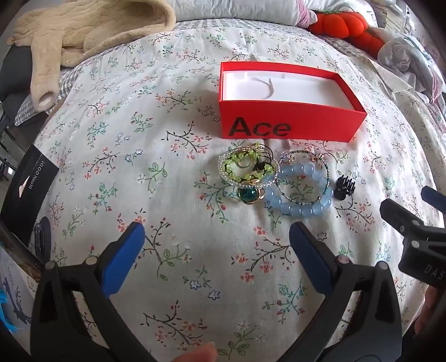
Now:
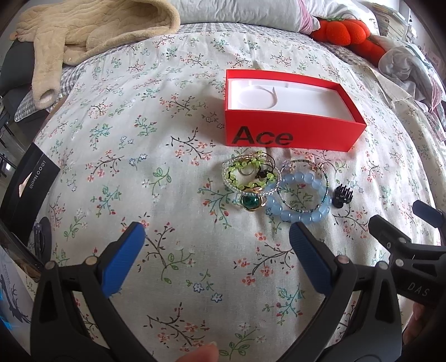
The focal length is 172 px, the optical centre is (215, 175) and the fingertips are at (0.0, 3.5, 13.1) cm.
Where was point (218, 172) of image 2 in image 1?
[215, 165]
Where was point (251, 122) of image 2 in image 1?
[246, 112]
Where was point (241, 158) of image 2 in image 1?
[238, 150]
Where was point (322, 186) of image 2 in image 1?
[323, 177]
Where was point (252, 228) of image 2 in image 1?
[250, 222]
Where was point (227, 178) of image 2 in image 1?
[223, 170]
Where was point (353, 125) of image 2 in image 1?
[353, 113]
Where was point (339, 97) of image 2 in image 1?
[338, 87]
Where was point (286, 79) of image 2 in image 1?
[283, 69]
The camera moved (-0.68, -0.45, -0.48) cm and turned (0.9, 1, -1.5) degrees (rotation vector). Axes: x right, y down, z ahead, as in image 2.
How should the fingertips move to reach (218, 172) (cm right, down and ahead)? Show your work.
Match in image 1: (215, 165)
Lens distortion: small
With the camera's turn undone = (215, 165) rotated by (-0.9, -1, 1.5) degrees = (212, 168)
Shift in x = 212 − 218 = -6 px, too small to triangulate
Estimated depth ≈ 18.6 cm
Right of the camera = (x − centre x) × depth / focal length = (218 − 215) × 18.6 / 172 = 0.3 cm
Down from the camera = (y − centre y) × depth / focal length = (172 − 175) × 18.6 / 172 = -0.3 cm
From the fingertips = (right, down, depth) − fingertips = (0.3, -0.3, 18.6) − (0.0, 3.5, 13.1) = (0.3, -3.8, 5.5) cm
Would the fingertips close on that exact spot? no
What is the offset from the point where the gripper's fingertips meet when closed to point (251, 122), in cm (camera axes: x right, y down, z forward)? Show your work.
Match in image 1: (246, 112)
Lens distortion: small
With the camera's turn undone = (246, 112) rotated by (-0.9, -1, 1.5) degrees = (244, 116)
Shift in x = 244 − 251 = -7 px, too small to triangulate
Estimated depth ≈ 16.8 cm
Right of the camera ≈ 3.7 cm
Down from the camera ≈ -5.5 cm
From the fingertips = (right, down, depth) − fingertips = (3.7, -5.5, 16.8) − (0.0, 3.5, 13.1) = (3.7, -9.0, 3.7) cm
Would the fingertips close on that exact spot? no
